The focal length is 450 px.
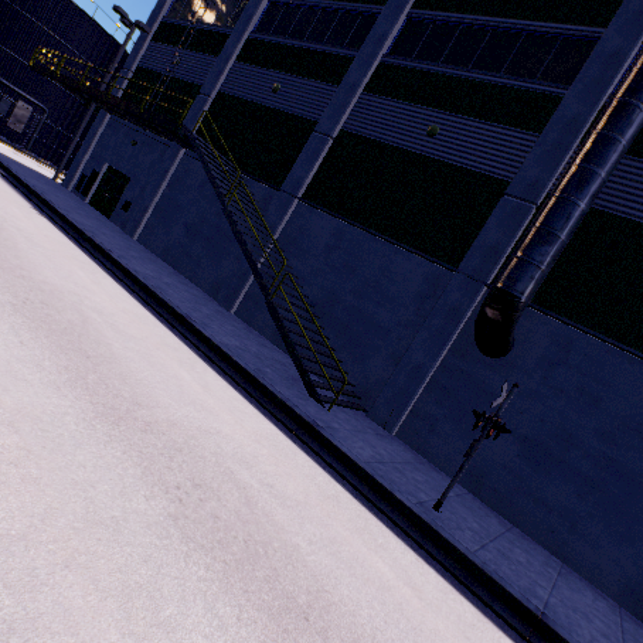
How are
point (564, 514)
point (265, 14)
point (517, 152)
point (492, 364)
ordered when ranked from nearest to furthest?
1. point (564, 514)
2. point (492, 364)
3. point (517, 152)
4. point (265, 14)

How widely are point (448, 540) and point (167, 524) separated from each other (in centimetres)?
489

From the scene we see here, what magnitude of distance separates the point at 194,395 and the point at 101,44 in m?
45.0

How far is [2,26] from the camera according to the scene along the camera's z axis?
1465 inches

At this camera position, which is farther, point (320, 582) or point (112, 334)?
point (112, 334)

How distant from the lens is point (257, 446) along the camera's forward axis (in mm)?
7286

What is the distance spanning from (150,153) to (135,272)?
1190 centimetres

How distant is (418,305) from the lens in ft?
44.3

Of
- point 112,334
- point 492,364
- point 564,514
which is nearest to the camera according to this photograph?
point 112,334

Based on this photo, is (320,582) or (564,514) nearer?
(320,582)

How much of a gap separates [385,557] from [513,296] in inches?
276

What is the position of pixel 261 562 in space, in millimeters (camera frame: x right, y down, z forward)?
(-609, 2475, 4497)

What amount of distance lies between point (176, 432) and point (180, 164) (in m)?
18.5

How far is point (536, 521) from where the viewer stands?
10334 millimetres

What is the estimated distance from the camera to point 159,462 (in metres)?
5.27

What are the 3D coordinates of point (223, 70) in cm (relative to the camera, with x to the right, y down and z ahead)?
(-444, -1137, 2164)

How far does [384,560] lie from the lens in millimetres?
5970

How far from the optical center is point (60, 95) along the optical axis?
40.8 m

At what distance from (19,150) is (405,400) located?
3753cm

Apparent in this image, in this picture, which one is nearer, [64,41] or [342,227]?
[342,227]

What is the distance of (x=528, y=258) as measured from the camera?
34.9 ft

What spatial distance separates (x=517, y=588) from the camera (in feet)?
22.5

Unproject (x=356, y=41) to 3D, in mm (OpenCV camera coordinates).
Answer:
(1371, -10627, 18042)
